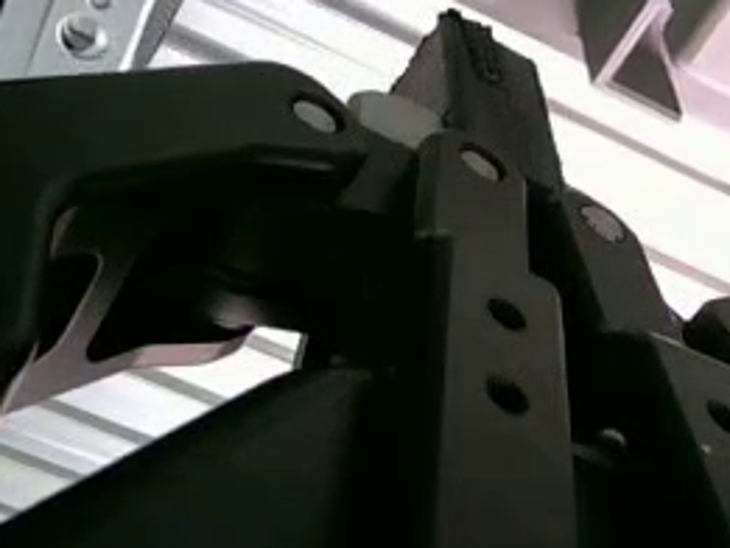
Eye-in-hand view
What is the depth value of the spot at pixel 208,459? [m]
approximately 0.077 m
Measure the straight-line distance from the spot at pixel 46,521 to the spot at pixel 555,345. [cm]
approximately 4.5 cm
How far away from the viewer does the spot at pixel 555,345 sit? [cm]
approximately 9.4 cm
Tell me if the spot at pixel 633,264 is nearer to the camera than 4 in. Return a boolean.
false
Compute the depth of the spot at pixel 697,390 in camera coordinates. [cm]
approximately 9.7 cm
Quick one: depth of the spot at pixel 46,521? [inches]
approximately 2.7 in
